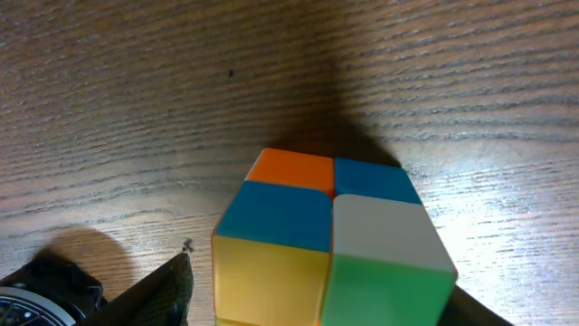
Please determine whether the block at column 284, row 167 exceeds 6.8 cm in straight-line distance from the gripper's fingertips.
No.

As pictured, are the gripper fingers to the right or the left of the multicoloured puzzle cube at column 332, row 259?
Left.

with the block at column 284, row 167 as reference, is the multicoloured puzzle cube at column 332, row 259 up or down in the image
Down.

